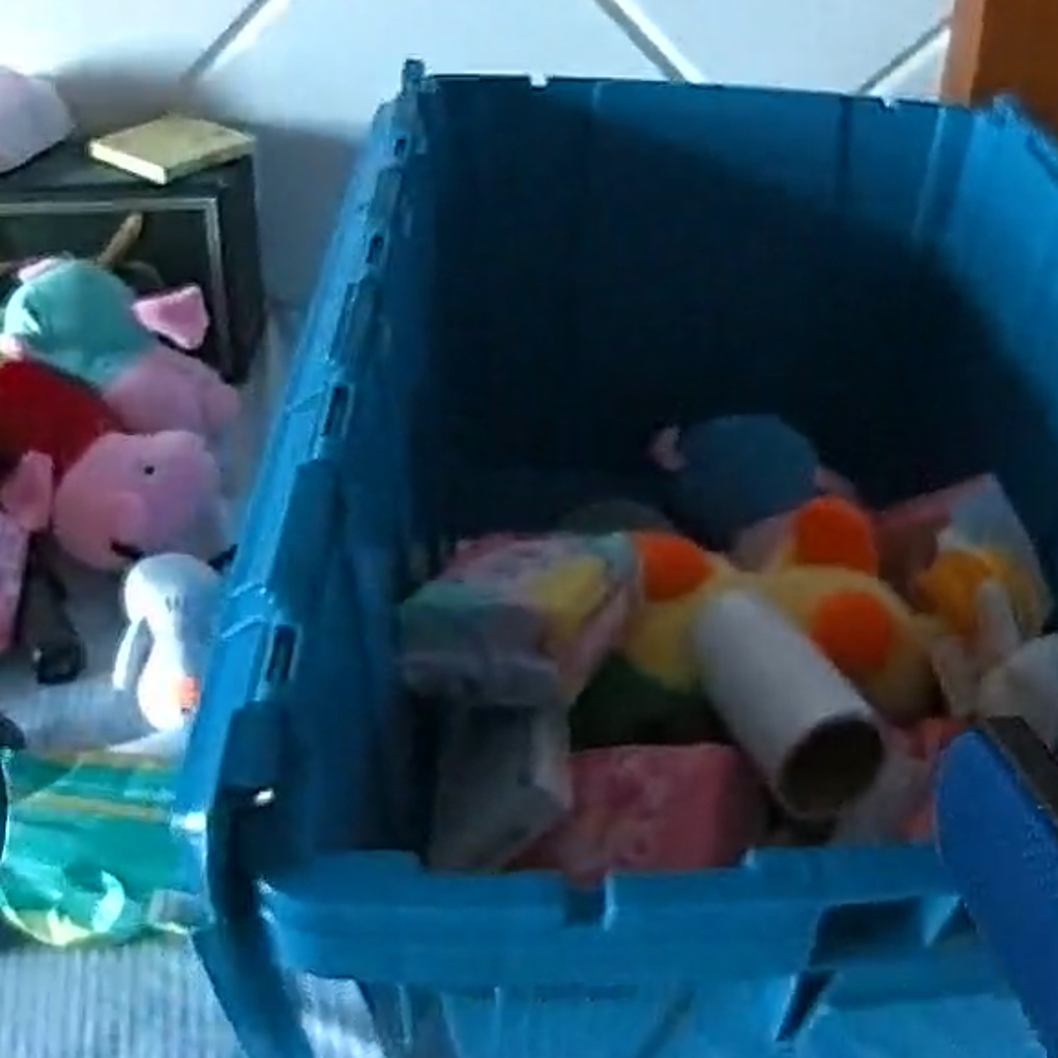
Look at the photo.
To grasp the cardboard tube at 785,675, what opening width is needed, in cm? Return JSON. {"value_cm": 4.4}
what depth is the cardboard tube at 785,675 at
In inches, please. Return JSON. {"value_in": 15.3}
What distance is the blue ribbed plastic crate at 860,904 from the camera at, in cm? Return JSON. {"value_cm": 22.1}
